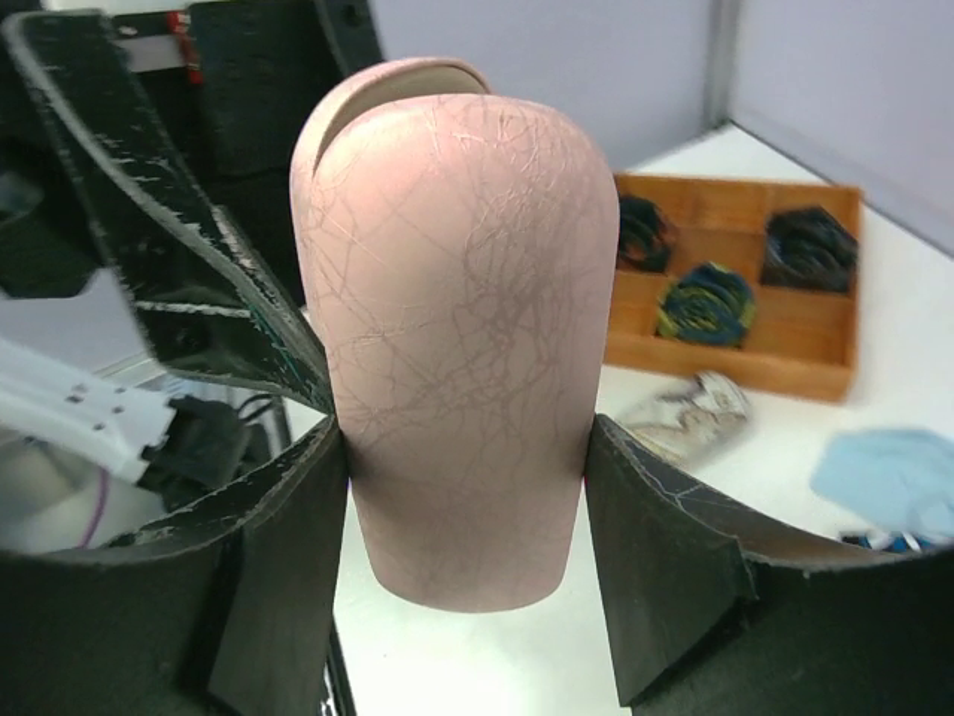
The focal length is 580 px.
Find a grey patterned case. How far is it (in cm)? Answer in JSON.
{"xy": [690, 418], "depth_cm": 50.0}
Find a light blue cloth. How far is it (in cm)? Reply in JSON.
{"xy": [889, 476], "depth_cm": 46.6}
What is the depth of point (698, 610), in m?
0.08
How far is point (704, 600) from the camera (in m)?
0.07
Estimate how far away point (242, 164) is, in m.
0.19
